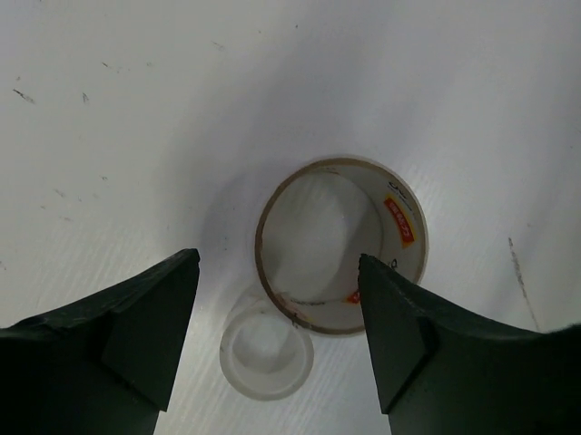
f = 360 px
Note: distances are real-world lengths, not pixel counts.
**what is distance between the spot at pixel 343,408 and the spot at pixel 520,163**
18.7 centimeters

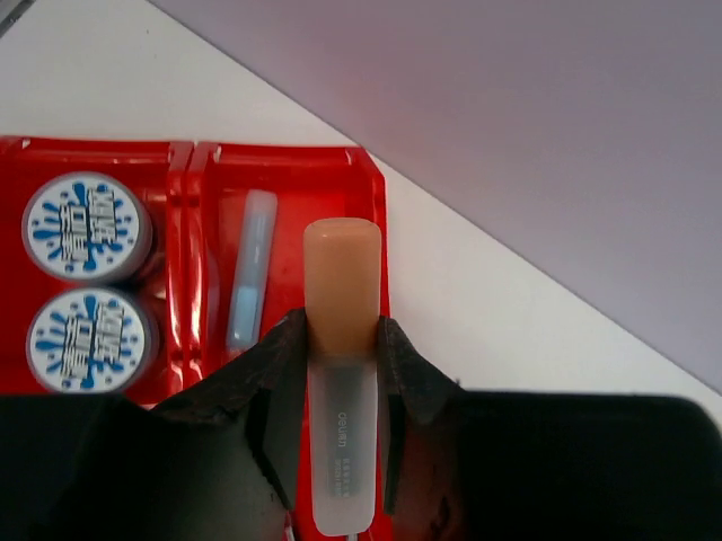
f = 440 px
**what is distance between the spot at pixel 190,244 and the spot at pixel 256,382**
19.1 centimeters

